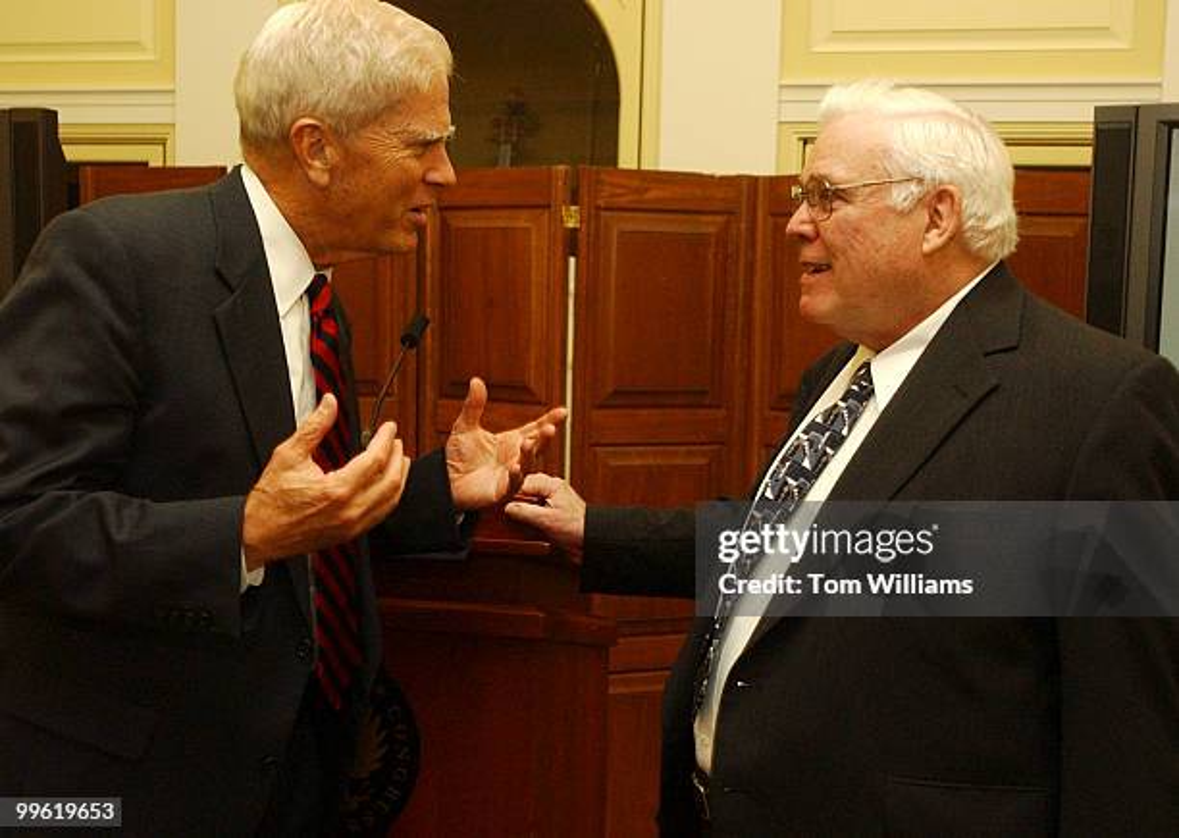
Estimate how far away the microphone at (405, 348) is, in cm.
204.1
